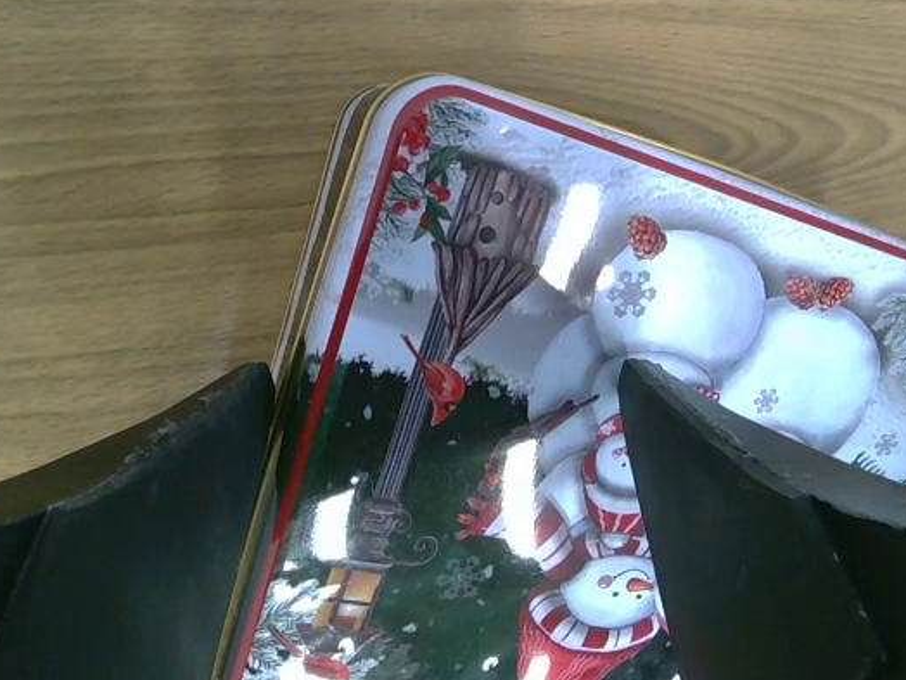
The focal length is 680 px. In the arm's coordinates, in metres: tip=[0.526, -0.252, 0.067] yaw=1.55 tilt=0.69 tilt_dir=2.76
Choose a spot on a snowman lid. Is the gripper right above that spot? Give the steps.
Snowman lid: at (585, 310)
Where the gripper would land: (443, 365)
Error right in the image ≈ 0.029 m
Error up in the image ≈ 0.013 m
Image right, in the arm's axes = (cos(yaw), sin(yaw)) = (cos(1.55), sin(1.55)) = (0.021, 1.000)
Image up, in the arm's axes = (-sin(yaw), cos(yaw)) = (-1.000, 0.021)
Move = error right × image right + error up × image up = 0.029 × (0.021, 1.000) + 0.013 × (-1.000, 0.021) = (-0.012, 0.029) m
Target = tip + move = (0.526, -0.252) + (-0.012, 0.029) = (0.514, -0.223) m
Length of the move = √((-0.012)² + 0.029²) = 0.031 m
Lined up (within 0.02 m)? 0.031 ≥ 0.02, so no
